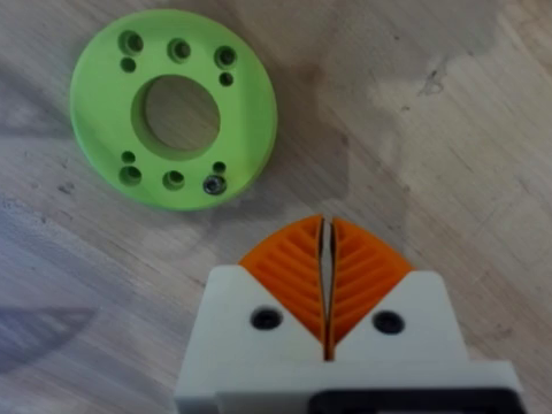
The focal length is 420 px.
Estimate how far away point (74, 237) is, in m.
0.219
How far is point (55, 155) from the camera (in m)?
0.202
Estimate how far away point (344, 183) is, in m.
0.228
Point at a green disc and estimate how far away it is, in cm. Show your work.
Position in the image: (160, 44)
Edges: (71, 110), (276, 110)
Size in pixels = 276 − 71 = 205 px
Physical size ≈ 8.5 cm
Distance from the camera = focal length × physical size / size in pixels = 420 × 8.5 / 205 = 17.4 cm
